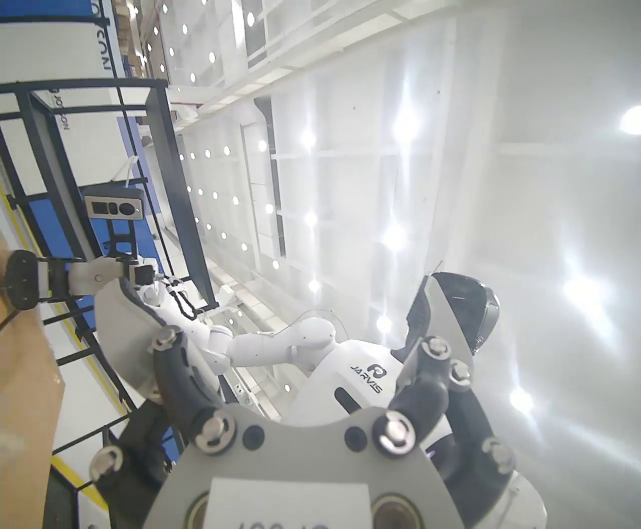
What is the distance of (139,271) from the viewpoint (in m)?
0.261

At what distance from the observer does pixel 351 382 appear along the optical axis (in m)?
0.440

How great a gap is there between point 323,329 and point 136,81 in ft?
2.870

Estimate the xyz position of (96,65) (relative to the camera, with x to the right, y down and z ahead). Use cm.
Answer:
(-191.7, -186.5, 196.4)

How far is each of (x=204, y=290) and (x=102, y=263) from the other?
2.548ft

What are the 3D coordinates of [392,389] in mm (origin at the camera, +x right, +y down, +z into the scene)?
(151, 211, 412)

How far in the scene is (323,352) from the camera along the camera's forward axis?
630 millimetres

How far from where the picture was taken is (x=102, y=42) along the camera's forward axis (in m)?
1.926

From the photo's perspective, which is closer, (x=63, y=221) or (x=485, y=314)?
(x=485, y=314)

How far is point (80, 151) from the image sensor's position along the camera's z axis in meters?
2.129

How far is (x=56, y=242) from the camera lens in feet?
7.317

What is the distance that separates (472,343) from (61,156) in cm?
140.6

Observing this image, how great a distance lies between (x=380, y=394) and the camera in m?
0.406

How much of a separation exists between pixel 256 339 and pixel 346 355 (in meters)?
0.268

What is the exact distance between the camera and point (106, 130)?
2218 mm

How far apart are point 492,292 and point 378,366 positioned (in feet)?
1.045

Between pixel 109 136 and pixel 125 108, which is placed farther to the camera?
pixel 109 136

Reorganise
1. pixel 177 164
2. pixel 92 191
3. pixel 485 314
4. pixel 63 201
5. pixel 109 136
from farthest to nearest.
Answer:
1. pixel 109 136
2. pixel 177 164
3. pixel 63 201
4. pixel 485 314
5. pixel 92 191

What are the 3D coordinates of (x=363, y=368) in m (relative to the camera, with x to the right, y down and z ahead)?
(0.111, 0.191, 0.457)

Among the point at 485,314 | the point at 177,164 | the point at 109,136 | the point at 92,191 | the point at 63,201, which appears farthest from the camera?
the point at 109,136

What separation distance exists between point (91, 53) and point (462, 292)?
3.341m

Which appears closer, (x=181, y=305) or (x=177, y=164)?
(x=181, y=305)

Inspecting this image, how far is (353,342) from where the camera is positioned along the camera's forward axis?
573mm
